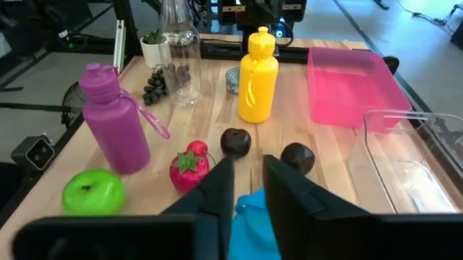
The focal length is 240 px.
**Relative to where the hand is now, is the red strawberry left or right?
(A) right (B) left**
B

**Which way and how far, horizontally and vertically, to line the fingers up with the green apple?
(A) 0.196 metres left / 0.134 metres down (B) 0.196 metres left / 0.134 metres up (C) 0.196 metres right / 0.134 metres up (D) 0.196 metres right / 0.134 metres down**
A

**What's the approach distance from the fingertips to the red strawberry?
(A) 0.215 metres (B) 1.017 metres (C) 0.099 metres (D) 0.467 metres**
A

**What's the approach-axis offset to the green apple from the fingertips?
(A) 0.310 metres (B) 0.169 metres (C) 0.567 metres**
B

